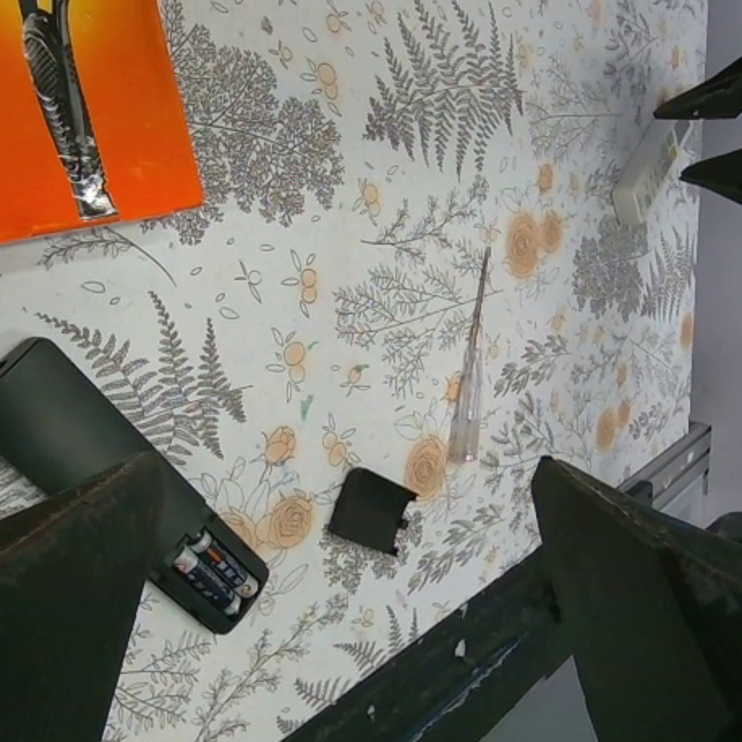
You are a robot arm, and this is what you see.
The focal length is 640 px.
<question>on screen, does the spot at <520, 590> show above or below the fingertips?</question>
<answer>below</answer>
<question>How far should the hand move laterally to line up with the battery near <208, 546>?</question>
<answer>60 millimetres to the left</answer>
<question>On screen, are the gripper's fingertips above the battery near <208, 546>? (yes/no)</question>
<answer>yes</answer>
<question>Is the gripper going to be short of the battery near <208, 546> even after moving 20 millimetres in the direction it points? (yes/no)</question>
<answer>yes</answer>
